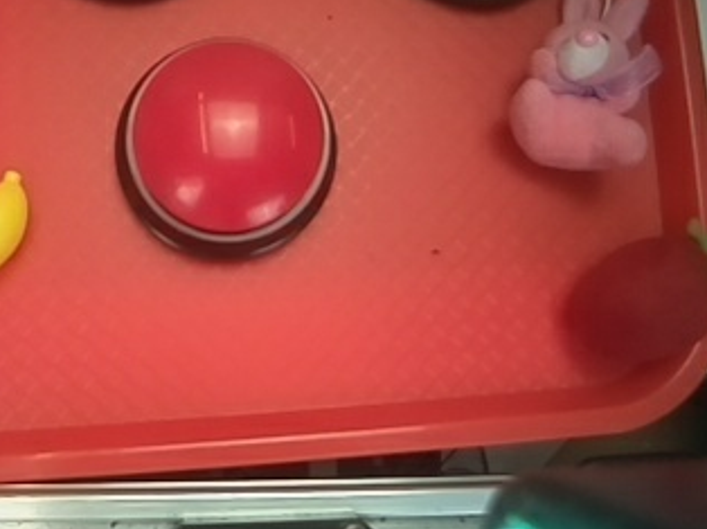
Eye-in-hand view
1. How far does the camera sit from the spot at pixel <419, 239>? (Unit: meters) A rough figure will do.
It's 0.31 m away.
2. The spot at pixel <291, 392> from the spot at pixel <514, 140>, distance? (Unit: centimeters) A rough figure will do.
I get 14 cm.
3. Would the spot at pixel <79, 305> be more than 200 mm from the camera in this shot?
yes
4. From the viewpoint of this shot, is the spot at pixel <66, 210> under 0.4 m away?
yes
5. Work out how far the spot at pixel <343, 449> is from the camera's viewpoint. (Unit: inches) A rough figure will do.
Roughly 11 in.
